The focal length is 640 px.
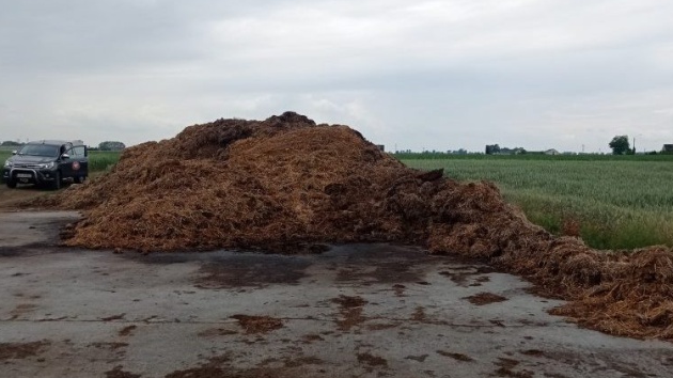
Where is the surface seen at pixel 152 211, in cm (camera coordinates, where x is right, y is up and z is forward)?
(-334, -42, 1160)

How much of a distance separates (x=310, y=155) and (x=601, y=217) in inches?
284

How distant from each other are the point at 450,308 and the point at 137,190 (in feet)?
29.3

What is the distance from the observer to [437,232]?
38.1 ft

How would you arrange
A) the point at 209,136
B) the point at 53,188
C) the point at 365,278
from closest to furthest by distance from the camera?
the point at 365,278, the point at 209,136, the point at 53,188

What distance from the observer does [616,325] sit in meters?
6.09

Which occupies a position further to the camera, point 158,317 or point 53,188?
point 53,188

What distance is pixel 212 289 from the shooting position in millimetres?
7621

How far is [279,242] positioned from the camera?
11195 millimetres

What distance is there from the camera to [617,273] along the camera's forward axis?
7.27 m

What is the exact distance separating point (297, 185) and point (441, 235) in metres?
4.11

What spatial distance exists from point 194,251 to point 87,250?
1.78 m

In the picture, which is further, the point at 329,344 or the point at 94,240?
the point at 94,240

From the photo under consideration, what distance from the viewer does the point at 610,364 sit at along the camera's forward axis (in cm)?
511

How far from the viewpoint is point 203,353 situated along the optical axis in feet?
17.2

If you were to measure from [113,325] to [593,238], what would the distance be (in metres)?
7.52

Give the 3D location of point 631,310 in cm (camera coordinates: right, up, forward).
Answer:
(298, -122, 646)

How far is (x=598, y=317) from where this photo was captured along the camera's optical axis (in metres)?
6.34

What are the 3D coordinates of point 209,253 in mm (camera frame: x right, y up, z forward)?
(-2030, -1037, 10266)

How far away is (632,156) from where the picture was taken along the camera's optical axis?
6412cm

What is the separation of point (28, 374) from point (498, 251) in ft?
23.0

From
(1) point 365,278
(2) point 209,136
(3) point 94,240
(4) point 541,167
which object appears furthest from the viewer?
(4) point 541,167

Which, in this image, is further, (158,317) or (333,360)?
(158,317)
